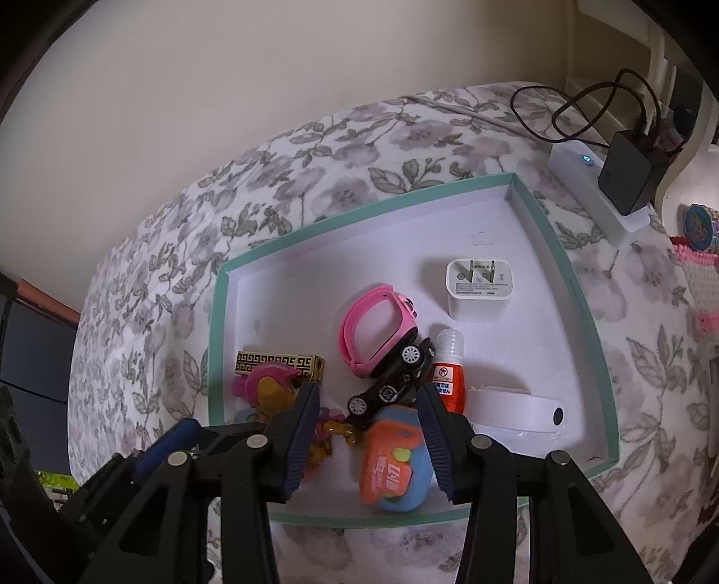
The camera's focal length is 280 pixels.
**Find the distance between the spot at [514, 293] and the camera. Use mm. Answer in a sentence.**
The spot at [514, 293] has a depth from the camera of 180 millimetres.

**What distance separates the spot at [565, 317] from the camera, in mm? Tell me briefly.**
The camera depth at the spot at [565, 317] is 160 millimetres.

**quick check: the spot at [310, 234] or the spot at [203, 163] closer to cam? Answer in a sentence.**
Of the spot at [310, 234] and the spot at [203, 163], the one in front from the camera's view is the spot at [310, 234].

